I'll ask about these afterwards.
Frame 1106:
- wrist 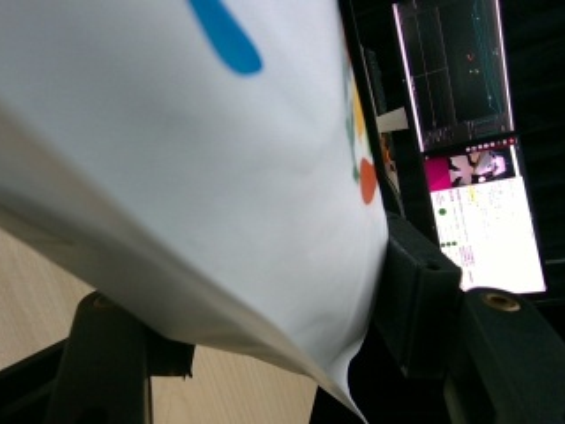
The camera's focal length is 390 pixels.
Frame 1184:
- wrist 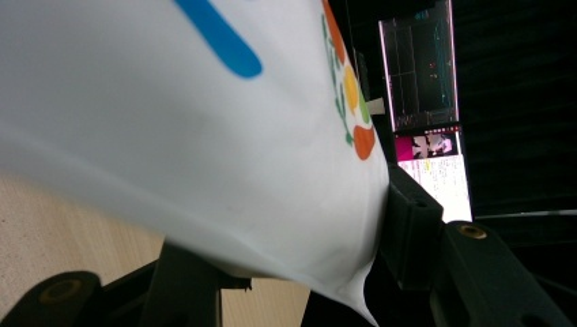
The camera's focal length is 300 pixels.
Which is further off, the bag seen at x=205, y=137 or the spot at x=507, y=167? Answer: spot at x=507, y=167
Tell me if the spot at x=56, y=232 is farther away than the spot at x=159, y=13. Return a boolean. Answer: true
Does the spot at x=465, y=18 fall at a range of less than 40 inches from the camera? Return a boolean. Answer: false
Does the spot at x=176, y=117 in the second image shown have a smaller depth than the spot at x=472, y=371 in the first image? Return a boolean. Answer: true
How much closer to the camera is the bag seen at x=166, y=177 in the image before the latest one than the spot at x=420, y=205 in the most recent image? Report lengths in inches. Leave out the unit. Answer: 1.2
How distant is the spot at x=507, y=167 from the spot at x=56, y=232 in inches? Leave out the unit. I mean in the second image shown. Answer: 104.2
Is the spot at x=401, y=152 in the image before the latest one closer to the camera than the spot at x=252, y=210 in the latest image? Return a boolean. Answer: false
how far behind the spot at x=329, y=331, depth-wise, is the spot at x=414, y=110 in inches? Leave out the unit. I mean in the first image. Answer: 76.8
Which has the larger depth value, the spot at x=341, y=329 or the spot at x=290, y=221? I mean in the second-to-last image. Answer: spot at x=341, y=329
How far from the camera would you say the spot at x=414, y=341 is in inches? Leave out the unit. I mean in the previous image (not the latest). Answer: 3.1
